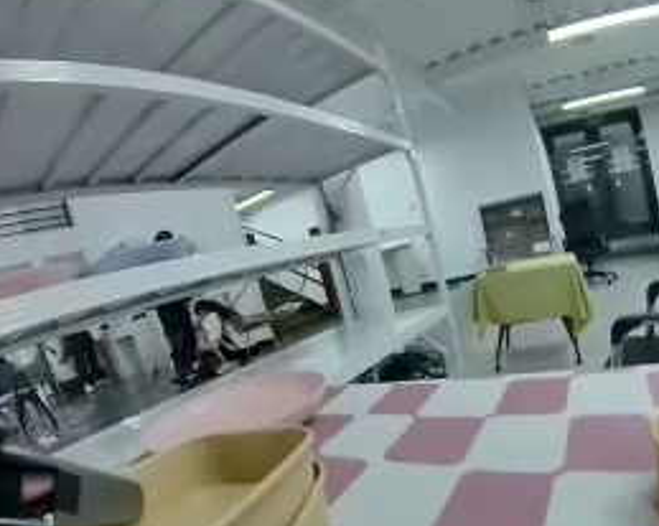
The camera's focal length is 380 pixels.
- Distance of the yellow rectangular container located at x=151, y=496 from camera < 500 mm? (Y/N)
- Y
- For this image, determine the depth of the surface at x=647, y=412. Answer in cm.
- about 23.9 cm
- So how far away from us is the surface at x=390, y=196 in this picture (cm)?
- about 548.8 cm
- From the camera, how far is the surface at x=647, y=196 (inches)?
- about 187.8 in
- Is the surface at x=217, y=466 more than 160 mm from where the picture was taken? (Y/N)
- Y
